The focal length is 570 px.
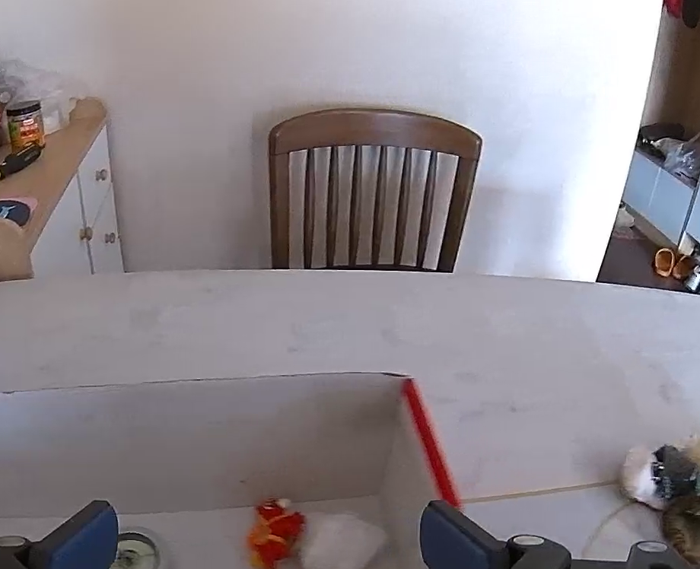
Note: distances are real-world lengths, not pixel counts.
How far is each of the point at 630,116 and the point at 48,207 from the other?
1.377 m

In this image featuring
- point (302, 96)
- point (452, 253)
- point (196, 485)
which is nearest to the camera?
point (196, 485)

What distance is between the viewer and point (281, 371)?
484mm

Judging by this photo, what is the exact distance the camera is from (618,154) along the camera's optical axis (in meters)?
1.408

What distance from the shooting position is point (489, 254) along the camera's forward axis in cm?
148.6

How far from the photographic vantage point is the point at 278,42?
3.609ft

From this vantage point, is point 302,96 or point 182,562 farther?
point 302,96

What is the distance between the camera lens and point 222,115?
1155 mm

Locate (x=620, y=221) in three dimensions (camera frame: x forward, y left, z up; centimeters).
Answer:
(291.5, -150.9, 39.0)

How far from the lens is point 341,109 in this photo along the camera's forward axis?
3.749 ft

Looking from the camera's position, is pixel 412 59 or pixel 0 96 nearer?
pixel 0 96

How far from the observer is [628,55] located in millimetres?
1252

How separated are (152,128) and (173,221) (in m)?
0.225

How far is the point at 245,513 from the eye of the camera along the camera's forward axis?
1.150 feet

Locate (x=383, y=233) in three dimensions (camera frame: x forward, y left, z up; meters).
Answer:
(1.311, -0.077, 0.117)

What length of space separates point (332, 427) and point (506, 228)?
1222mm

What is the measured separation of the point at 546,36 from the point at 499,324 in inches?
36.92
